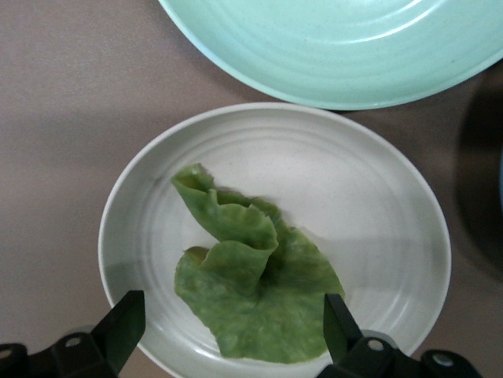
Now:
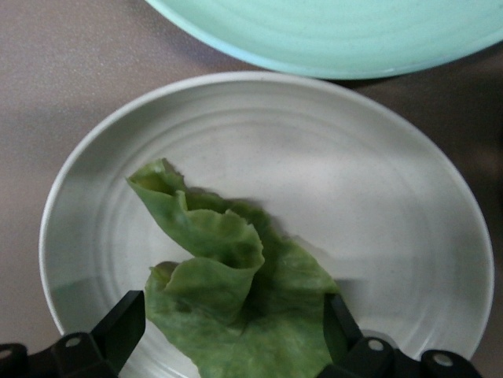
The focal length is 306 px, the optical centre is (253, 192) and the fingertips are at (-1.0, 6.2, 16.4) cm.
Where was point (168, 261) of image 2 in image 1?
[197, 246]
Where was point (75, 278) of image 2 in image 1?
[121, 259]
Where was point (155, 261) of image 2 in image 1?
[185, 246]
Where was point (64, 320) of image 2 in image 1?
[112, 294]
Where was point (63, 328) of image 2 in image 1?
[112, 301]
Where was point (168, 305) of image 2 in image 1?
[195, 282]
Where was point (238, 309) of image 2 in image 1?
[255, 284]
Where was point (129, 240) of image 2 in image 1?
[165, 229]
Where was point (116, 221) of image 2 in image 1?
[156, 213]
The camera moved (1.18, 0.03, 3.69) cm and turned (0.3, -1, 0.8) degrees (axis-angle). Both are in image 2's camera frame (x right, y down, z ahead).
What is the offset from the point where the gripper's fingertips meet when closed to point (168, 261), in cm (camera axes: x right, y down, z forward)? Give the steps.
In image 1: (197, 246)
Lens distortion: small
Without the rotation = (197, 246) rotated by (-0.3, 1, -0.8) degrees = (203, 248)
Disparity in x = 203 - 168 = 35 px
Pixels from centre = 203 - 253 = -50 px
Depth = (focal length * move right - pixels from centre * move ahead) / disparity = (306 * 1.18 - (-50) * 3.69) / 35 = (361.08 - (-184.5)) / 35 = 545.58 / 35 = 15.6 cm
Right of the camera = (x - centre x) * depth / focal length = (168 - 253) * 15.6 / 306 = -4.3 cm
Down from the camera = (y - centre y) * depth / focal length = (261 - 192) * 15.6 / 306 = 3.5 cm
Offset = (right, down, depth) - fingertips = (-4.3, 3.5, 15.6) - (-1.0, 6.2, 16.4) = (-3.3, -2.7, -0.8) cm
Between the fingers? no
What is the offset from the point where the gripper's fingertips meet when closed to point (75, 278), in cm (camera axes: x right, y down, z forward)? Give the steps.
In image 1: (121, 259)
Lens distortion: small
Without the rotation = (121, 259) rotated by (-0.3, 1, -0.8) degrees = (128, 262)
Disparity in x = 128 - 75 = 53 px
Pixels from centre = 128 - 253 = -125 px
Depth = (focal length * move right - pixels from centre * move ahead) / disparity = (306 * 1.18 - (-125) * 3.69) / 53 = (361.08 - (-461.25)) / 53 = 822.33 / 53 = 15.5 cm
Right of the camera = (x - centre x) * depth / focal length = (75 - 253) * 15.5 / 306 = -9.0 cm
Down from the camera = (y - centre y) * depth / focal length = (278 - 192) * 15.5 / 306 = 4.4 cm
Offset = (right, down, depth) - fingertips = (-9.0, 4.4, 15.5) - (-1.0, 6.2, 16.4) = (-8.0, -1.8, -0.9) cm
Between the fingers? no
